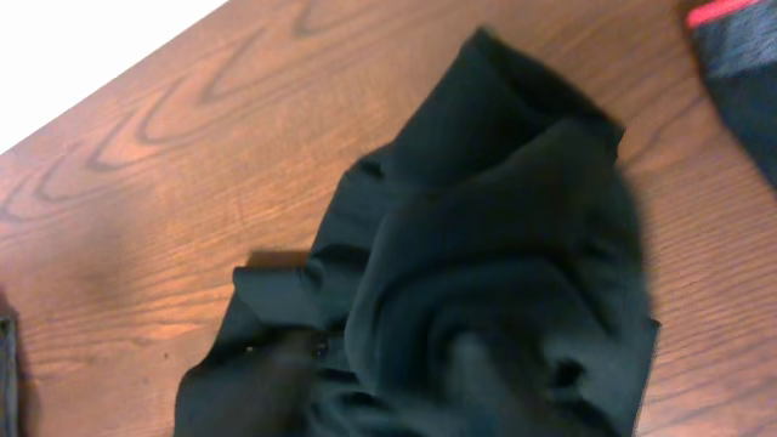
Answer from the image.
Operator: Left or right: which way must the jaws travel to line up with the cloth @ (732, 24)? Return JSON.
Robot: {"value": "right"}
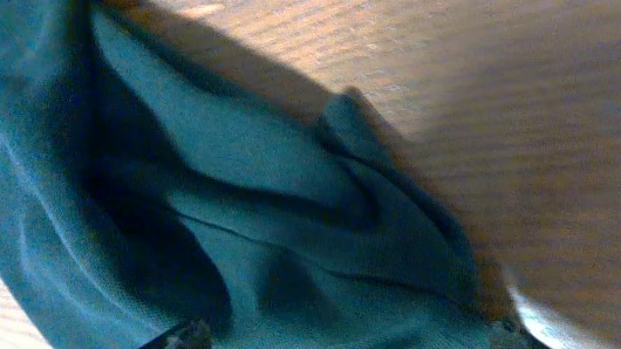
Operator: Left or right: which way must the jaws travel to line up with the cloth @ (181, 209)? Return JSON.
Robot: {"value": "left"}
